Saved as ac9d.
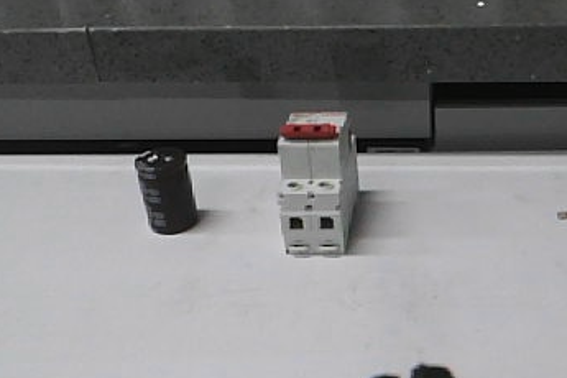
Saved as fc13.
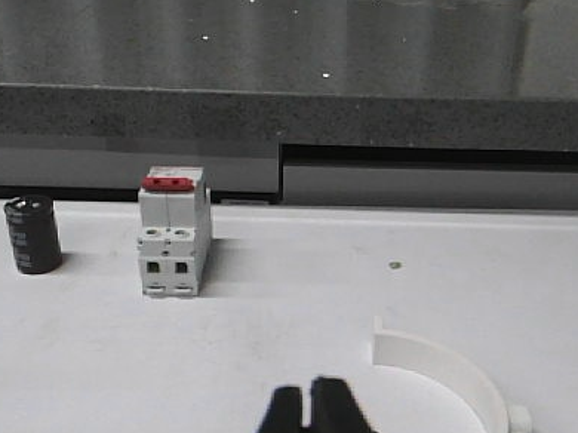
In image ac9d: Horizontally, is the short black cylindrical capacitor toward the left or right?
left
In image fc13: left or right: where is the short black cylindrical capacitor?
left
